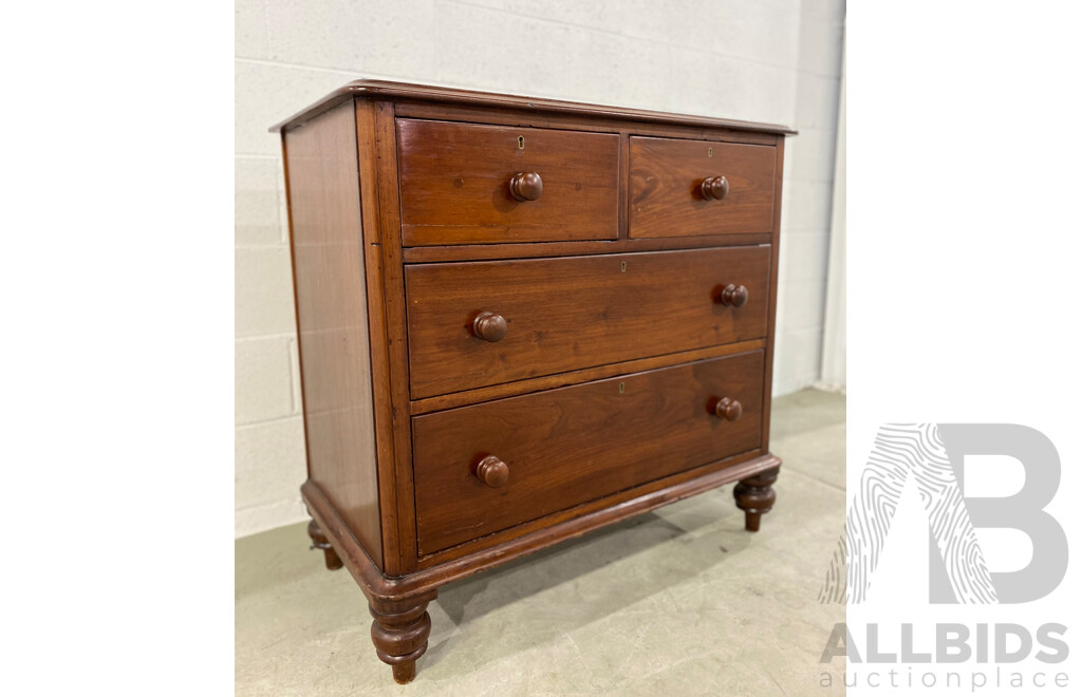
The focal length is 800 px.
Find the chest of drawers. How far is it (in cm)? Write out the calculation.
Location: (522, 327)
Edges: (314, 540), (725, 120)
Apparent size = √((725 − 314)² + (540 − 120)²) = 588 px
Real size ≈ 115.1 cm
Depth = focal length × real size / apparent size = 800 × 115.1 / 588 = 156.6 cm
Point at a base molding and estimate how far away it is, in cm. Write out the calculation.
Location: (508, 547)
Edges: (343, 563), (778, 466)
Apparent size = √((778 − 343)² + (563 − 466)²) = 446 px
Real size ≈ 90.6 cm
Depth = focal length × real size / apparent size = 800 × 90.6 / 446 = 162.5 cm
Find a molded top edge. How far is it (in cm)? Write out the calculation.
Location: (508, 101)
Edges: (271, 128), (795, 132)
Apparent size = √((795 − 271)² + (132 − 128)²) = 524 px
Real size ≈ 90.2 cm
Depth = focal length × real size / apparent size = 800 × 90.2 / 524 = 137.7 cm
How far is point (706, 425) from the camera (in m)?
1.903
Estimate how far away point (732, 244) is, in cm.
185.9
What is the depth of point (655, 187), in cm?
167.7
